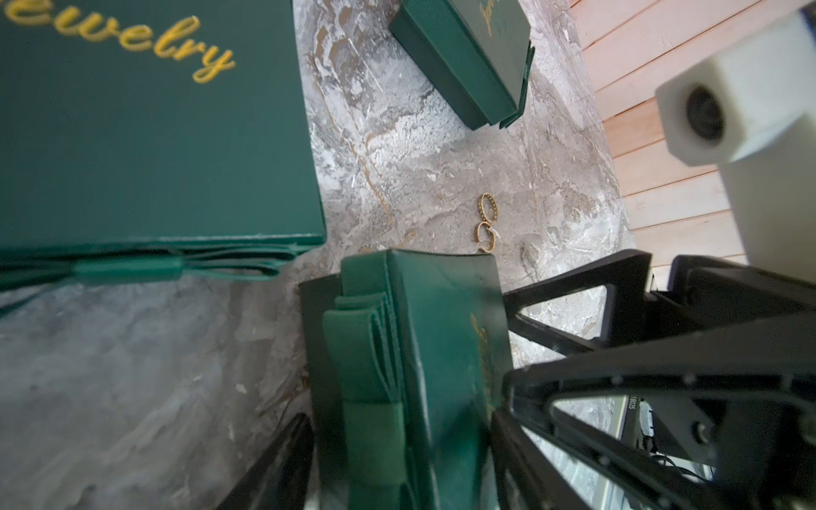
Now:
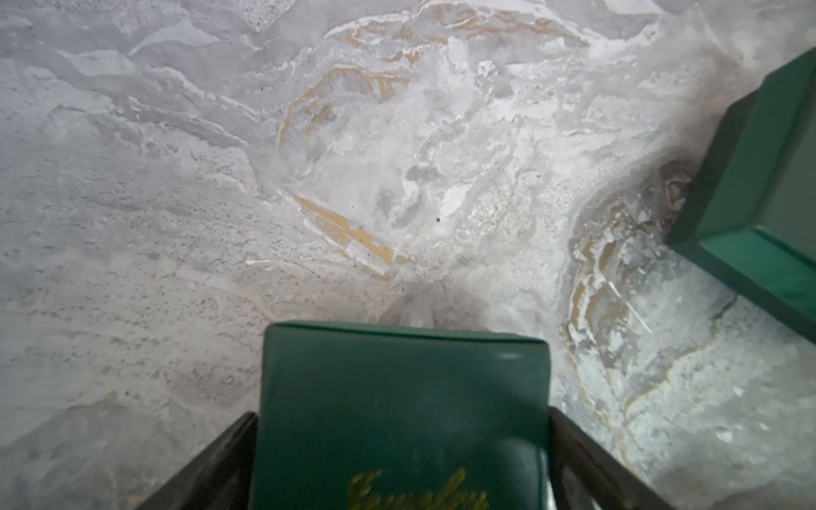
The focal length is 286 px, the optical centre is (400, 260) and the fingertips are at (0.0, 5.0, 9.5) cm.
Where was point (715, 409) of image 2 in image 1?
[425, 157]
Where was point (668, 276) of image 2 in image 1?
[392, 55]
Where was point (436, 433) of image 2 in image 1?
out of view
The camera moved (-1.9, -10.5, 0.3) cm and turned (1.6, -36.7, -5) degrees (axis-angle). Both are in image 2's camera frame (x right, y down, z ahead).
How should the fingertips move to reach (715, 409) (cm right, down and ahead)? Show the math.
Match in image 1: (425, 157)
Lens distortion: small, but non-square pixels can throw off triangulation
Depth by eye ≈ 12.2 cm
Right of the camera ≈ 13.5 cm
Down from the camera ≈ 5.9 cm
Offset = (right, down, depth) - fingertips = (13.5, 5.9, 12.2) - (0.0, 5.0, 9.5) = (13.5, 0.9, 2.7) cm
Is that point where the fingertips would close? no
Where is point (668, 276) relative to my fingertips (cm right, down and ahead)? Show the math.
Match in image 1: (392, 55)
Lens distortion: small
Without the rotation = (392, 55) rotated by (-1.6, 36.7, 5) degrees = (623, 28)
Disparity in y = 28 - 276 = -248 px
Pixels from centre = 28 - 260 = -232 px
Depth = (focal length · move down - pixels from centre · move ahead) / disparity = (286 · (-10.5) - (-232) · 0.3) / (-248) = (-3003 - (-69.6)) / (-248) = -2933.4 / (-248) = 11.8 cm
Right of the camera = (x - centre x) · depth / focal length = (668 - 400) · 11.8 / 286 = 11.1 cm
Down from the camera = (y - centre y) · depth / focal length = (276 - 260) · 11.8 / 286 = 0.7 cm
Offset = (right, down, depth) - fingertips = (11.1, 0.7, 11.8) - (0.0, 5.0, 9.5) = (11.1, -4.3, 2.3) cm
Is that point where the fingertips would close? no
